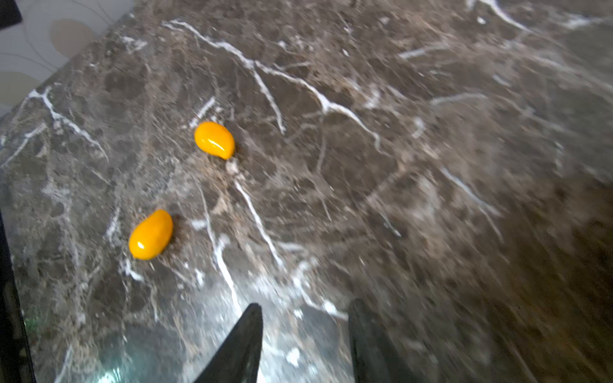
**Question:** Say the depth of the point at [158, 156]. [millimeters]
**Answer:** around 220 mm

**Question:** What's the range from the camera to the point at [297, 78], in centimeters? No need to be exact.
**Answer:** around 21 cm

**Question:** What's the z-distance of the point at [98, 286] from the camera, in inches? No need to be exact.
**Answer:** around 8 in

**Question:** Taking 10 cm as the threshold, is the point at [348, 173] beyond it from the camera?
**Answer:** yes

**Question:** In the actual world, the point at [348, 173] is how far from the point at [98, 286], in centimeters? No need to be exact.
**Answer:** around 24 cm

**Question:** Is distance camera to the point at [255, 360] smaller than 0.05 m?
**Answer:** no

